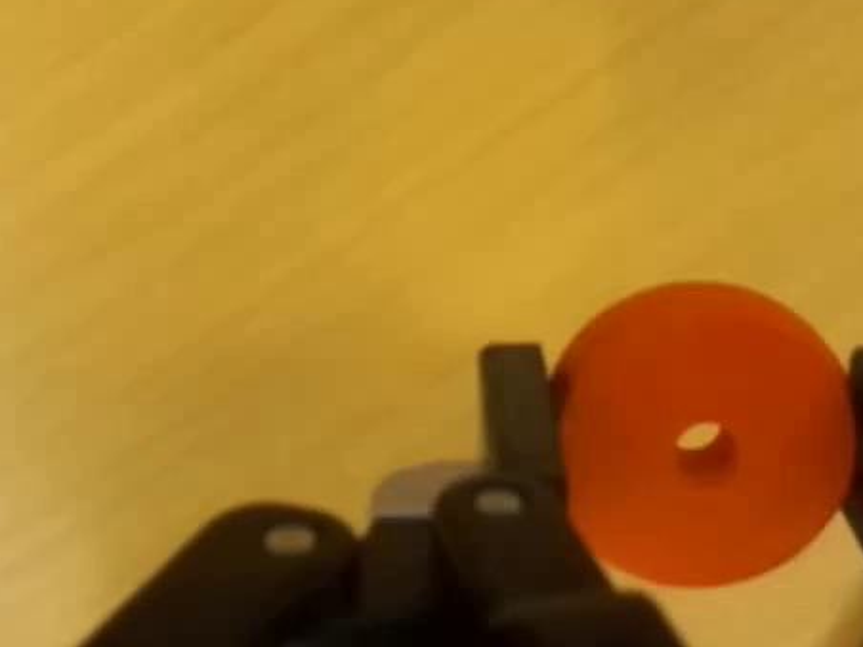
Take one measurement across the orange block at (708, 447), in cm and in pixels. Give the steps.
True span ≈ 3.6 cm
Opposite edges: (687, 283), (726, 584)
Span in pixels = sqrt((726 - 687)^2 + (584 - 283)^2) = 304 px
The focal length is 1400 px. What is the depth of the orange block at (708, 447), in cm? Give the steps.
Distance = focal length * true span / span in pixels = 1400 * 3.6 / 304 = 16.6 cm
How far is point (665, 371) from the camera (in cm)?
16.4
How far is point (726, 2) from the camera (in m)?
0.221
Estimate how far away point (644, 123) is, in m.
0.226
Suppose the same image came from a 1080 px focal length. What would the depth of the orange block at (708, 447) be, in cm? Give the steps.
Distance = focal length * true span / span in pixels = 1080 * 3.6 / 304 = 12.8 cm
